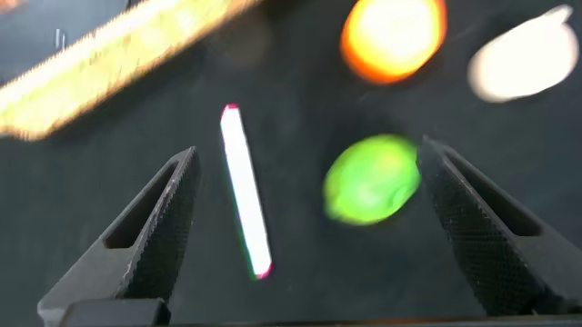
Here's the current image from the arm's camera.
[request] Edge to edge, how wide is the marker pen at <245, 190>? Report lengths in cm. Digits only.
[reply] 2.2
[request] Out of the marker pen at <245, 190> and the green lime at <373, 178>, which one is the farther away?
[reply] marker pen
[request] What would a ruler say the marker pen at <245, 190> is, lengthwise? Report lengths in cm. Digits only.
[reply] 16.5
